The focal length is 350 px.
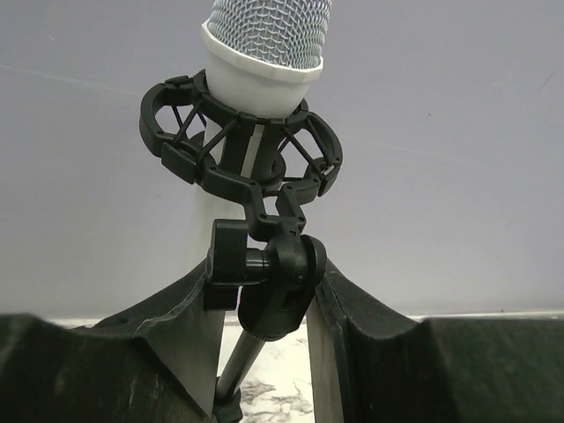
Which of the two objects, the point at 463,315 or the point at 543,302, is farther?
the point at 543,302

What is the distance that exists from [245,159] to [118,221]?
0.171m

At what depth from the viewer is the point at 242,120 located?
134mm

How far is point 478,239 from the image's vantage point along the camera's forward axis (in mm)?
406

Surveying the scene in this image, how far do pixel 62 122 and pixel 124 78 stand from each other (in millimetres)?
49

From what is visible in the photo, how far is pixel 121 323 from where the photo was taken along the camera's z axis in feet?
0.235

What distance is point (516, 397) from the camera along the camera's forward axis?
0.095 ft

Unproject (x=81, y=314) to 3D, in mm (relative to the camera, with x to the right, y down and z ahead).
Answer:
(-196, 95, 331)

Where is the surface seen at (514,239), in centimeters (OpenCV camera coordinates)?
(28.5, 2.9, 42.4)

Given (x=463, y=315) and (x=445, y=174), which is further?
(x=463, y=315)

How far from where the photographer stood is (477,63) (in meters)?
0.249

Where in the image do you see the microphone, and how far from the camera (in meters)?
[264, 53], 0.121 meters

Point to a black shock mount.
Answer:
(176,133)

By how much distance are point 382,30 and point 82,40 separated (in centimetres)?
17.7

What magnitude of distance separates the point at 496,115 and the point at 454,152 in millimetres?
43

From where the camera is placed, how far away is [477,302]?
52.0 cm

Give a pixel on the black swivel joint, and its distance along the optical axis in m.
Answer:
[278, 265], 0.102 m

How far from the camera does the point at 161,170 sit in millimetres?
249

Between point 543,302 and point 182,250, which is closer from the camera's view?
point 182,250

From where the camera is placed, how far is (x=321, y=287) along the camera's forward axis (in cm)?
10.0
